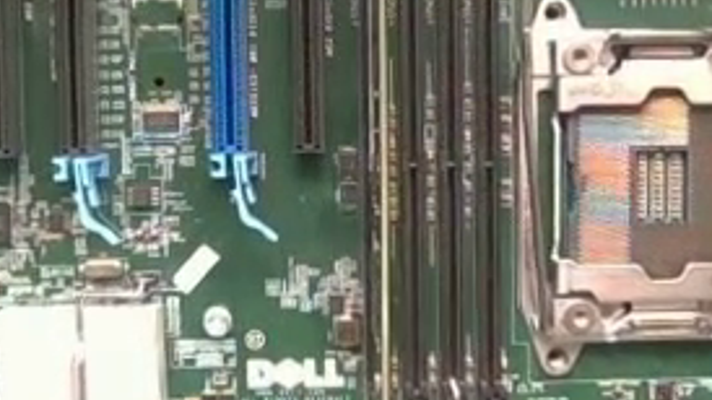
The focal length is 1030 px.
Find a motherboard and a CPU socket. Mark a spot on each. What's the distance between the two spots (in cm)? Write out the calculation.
Motherboard: at (435, 131), depth ≈ 27.8 cm
CPU socket: at (661, 133), depth ≈ 27.7 cm
Offset across the image ≈ 6.1 cm
Depth offset = 27.8 − 27.7 = 0.1 cm
Distance = √(offset across the image² + depth offset²) = √(6.1² + 0.1²) = 6.1 cm
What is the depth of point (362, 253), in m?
0.280
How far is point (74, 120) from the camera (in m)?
0.271
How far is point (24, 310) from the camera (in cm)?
27.6
